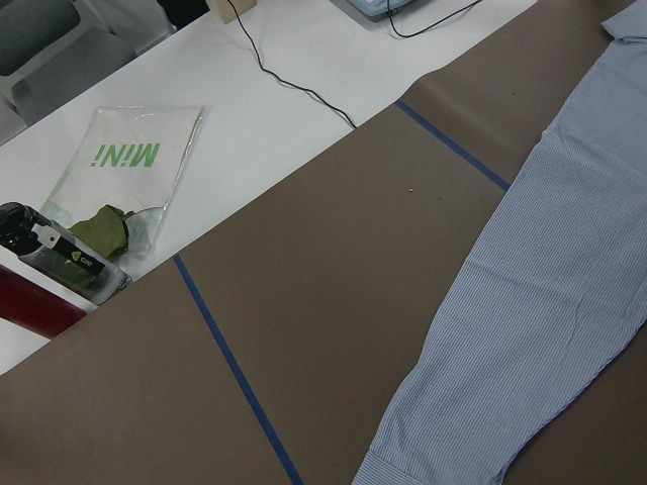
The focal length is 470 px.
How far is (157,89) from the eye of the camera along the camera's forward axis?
1052 millimetres

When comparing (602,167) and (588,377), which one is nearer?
(588,377)

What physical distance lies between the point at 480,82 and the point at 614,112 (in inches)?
7.09

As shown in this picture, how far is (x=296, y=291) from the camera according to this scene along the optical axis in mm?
594

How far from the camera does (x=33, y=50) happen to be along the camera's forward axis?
1.805 m

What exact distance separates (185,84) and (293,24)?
27.5cm

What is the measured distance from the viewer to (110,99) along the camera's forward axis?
3.529 feet

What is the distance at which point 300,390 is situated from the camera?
0.529 metres

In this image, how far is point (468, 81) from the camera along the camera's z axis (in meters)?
0.693

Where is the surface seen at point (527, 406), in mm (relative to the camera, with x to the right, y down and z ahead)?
(200, 159, 461)

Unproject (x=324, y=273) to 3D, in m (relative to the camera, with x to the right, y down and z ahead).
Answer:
(0.000, 0.036, 0.596)

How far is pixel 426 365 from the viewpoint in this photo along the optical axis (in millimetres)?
501

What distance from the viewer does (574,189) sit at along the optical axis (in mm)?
564

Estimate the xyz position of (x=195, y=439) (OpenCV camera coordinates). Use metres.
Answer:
(-0.145, 0.219, 0.532)

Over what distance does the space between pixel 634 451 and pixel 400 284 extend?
0.274 metres

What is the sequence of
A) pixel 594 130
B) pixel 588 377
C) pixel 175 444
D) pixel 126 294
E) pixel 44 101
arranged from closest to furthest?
pixel 588 377
pixel 175 444
pixel 594 130
pixel 126 294
pixel 44 101

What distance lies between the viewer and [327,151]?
2.287ft

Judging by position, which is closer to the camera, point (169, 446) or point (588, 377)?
point (588, 377)

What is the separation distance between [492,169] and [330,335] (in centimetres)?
30.0

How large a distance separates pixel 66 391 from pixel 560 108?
74.9 centimetres

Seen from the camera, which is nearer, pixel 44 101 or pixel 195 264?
pixel 195 264

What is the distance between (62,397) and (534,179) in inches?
25.97

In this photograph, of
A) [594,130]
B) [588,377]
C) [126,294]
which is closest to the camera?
[588,377]
